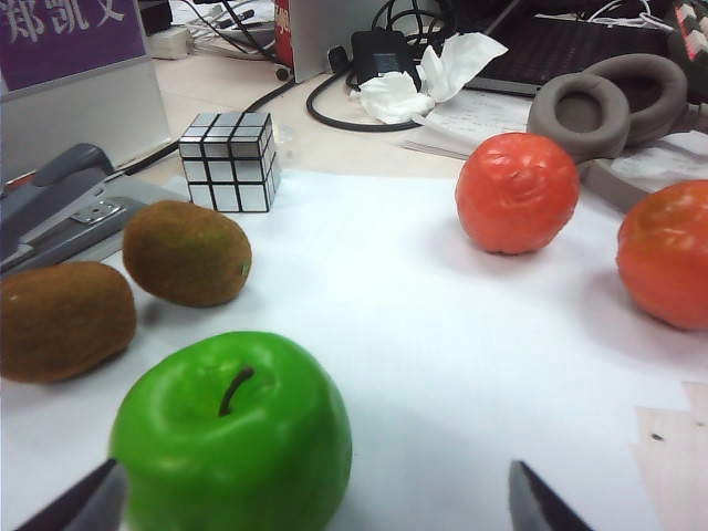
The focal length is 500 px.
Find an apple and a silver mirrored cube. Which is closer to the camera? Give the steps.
Apple: pixel (232, 436), depth: about 15.0 cm
Silver mirrored cube: pixel (227, 148), depth: about 35.6 cm
Comparison: 15.0 < 35.6
Answer: apple
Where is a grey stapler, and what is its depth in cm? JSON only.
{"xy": [58, 212], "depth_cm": 32.6}
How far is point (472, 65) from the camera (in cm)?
52.4
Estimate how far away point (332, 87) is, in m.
0.627
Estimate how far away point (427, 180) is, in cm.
42.5
